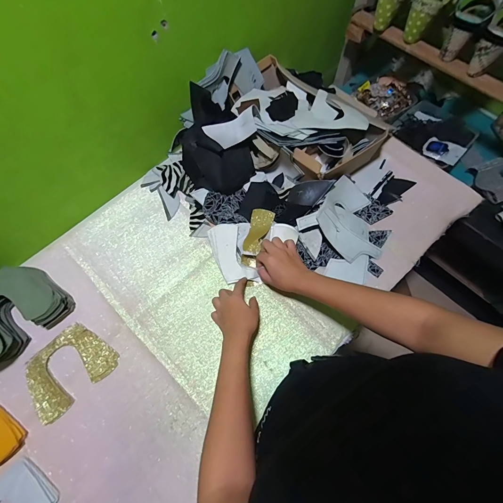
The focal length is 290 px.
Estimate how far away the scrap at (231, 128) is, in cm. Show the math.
Edge pixels: (204, 133), (252, 112)
Actual size ≈ 10.9 cm
Size in the image = √((252 − 204)² + (133 − 112)²) = 52 px
Depth = focal length × actual size ÷ size in the image = 290 × 10.9 ÷ 52 = 60.8 cm
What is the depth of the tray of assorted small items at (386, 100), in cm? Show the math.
Edge pixels: (371, 109), (405, 83)
Actual size ≈ 13.6 cm
Size in the image = √((405 − 371)² + (109 − 83)²) = 43 px
Depth = focal length × actual size ÷ size in the image = 290 × 13.6 ÷ 43 = 91.7 cm
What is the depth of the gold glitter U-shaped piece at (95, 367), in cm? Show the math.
Edge pixels: (37, 415), (113, 348)
Actual size ≈ 19.4 cm
Size in the image = √((113 − 37)² + (415 − 348)²) = 101 px
Depth = focal length × actual size ÷ size in the image = 290 × 19.4 ÷ 101 = 55.7 cm
